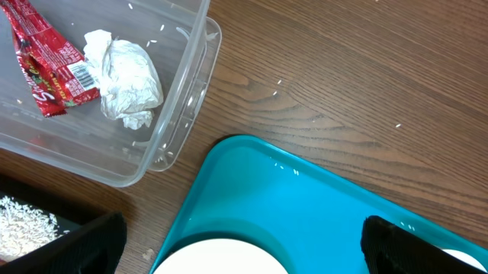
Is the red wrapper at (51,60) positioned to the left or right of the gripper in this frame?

left

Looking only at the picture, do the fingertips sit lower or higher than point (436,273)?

higher

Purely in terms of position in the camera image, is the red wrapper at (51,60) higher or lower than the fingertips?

higher

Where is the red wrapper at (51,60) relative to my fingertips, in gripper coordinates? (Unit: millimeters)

left by 190 mm, then up by 35 mm, then forward by 178 mm

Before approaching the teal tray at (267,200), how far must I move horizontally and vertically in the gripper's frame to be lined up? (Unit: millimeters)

right by 28 mm, then down by 132 mm

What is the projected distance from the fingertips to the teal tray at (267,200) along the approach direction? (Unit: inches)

~6.7 in

